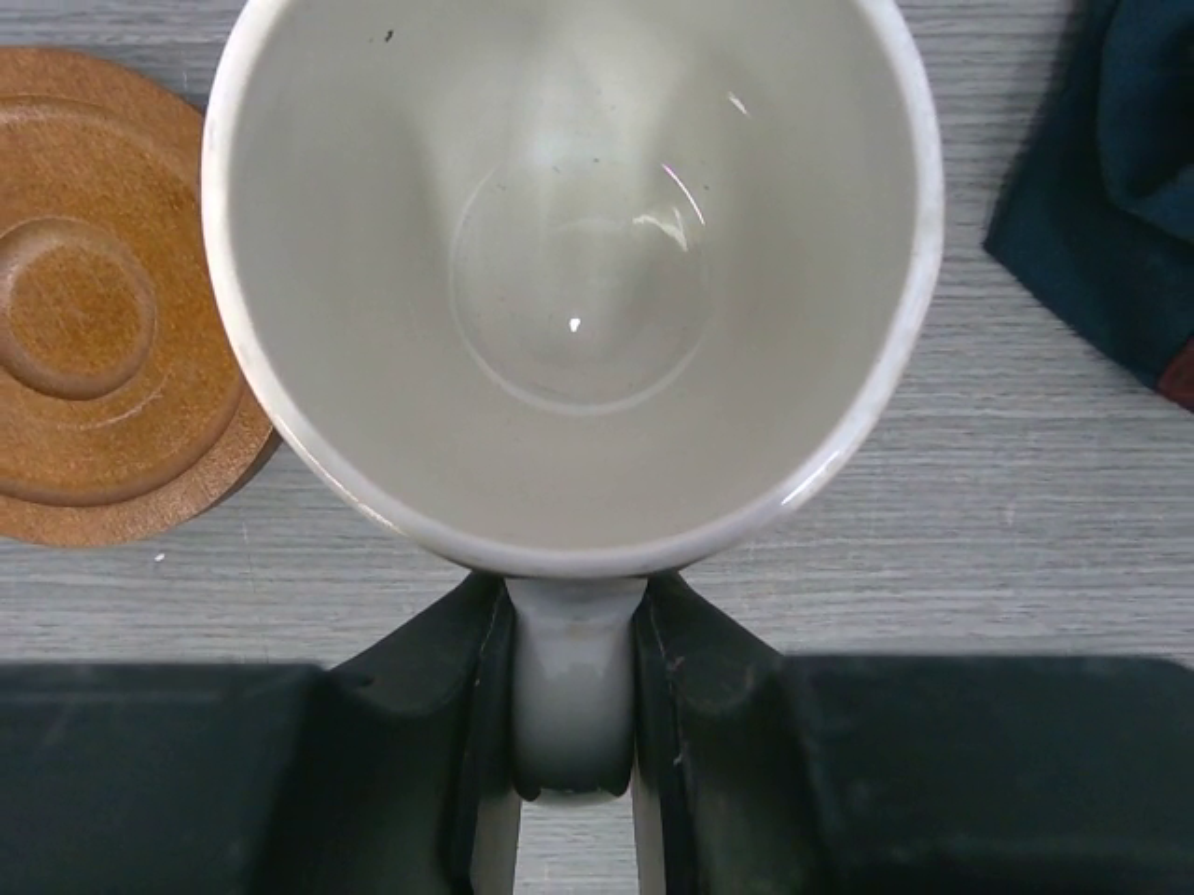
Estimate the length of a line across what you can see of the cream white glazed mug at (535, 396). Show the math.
Real size ≈ 6.9 cm
Opposite edges: (258, 396), (888, 396)
Size in pixels = 888 - 258 = 630 px
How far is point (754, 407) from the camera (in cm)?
10.2
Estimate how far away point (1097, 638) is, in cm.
18.6
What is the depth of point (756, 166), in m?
0.113
